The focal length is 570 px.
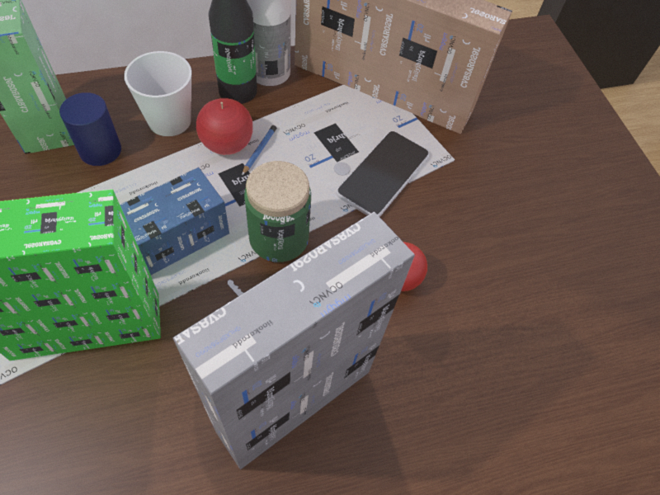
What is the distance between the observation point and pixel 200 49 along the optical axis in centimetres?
119.0

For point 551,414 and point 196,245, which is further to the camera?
point 196,245

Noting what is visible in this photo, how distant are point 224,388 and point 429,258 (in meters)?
0.438

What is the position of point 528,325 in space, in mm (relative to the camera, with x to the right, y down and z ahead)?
(250, 98, 715)

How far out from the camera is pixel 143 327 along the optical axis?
637mm

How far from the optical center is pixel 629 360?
0.700 meters

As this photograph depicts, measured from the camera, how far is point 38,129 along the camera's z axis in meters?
0.768

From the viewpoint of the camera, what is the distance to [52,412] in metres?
0.622

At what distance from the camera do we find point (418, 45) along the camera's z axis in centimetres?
78.3

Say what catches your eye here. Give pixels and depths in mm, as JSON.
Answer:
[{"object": "phone", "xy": [383, 174], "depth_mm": 809}, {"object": "jar", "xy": [278, 210], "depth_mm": 634}, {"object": "box", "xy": [296, 337], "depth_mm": 393}]

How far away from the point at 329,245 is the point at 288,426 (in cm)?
26.1

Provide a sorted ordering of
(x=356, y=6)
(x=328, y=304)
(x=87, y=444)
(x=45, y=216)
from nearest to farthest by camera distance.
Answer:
1. (x=328, y=304)
2. (x=45, y=216)
3. (x=87, y=444)
4. (x=356, y=6)

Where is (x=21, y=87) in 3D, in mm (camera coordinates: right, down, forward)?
(-384, -199, 706)

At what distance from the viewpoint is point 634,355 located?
703 millimetres

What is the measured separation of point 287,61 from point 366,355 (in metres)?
0.504

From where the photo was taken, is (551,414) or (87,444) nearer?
(87,444)

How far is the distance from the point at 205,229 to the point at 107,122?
8.07 inches

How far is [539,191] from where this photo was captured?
826mm
